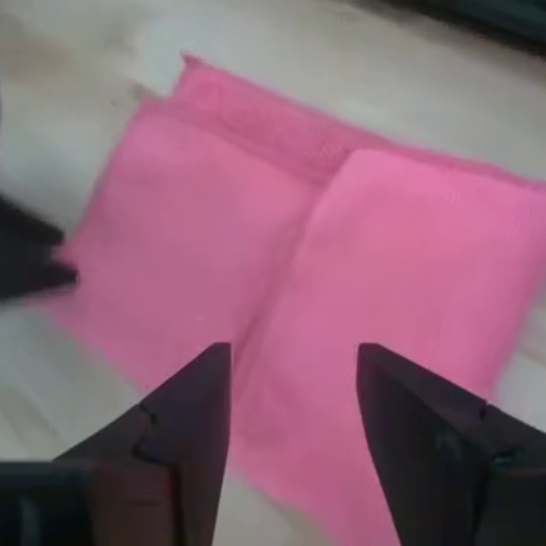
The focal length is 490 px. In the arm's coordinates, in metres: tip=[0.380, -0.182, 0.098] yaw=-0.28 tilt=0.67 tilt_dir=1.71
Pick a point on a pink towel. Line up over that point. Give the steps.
Pink towel: at (284, 235)
Spot straight below the gripper: (351, 379)
Error right in the picture ≈ -0.028 m
Error up in the picture ≈ 0.067 m
Picture right, in the arm's axes = (cos(yaw), sin(yaw)) = (cos(-0.28), sin(-0.28)) = (0.961, -0.276)
Picture up, in the arm's axes = (-sin(yaw), cos(yaw)) = (0.276, 0.961)
Move = error right × picture right + error up × picture up = -0.028 × (0.961, -0.276) + 0.067 × (0.276, 0.961) = (-0.008, 0.072) m
Target = tip + move = (0.380, -0.182) + (-0.008, 0.072) = (0.372, -0.110) m
Length of the move = √((-0.008)² + 0.072²) = 0.072 m
Lined up before the move (within 0.02 m)? 0.072 ≥ 0.02, so no
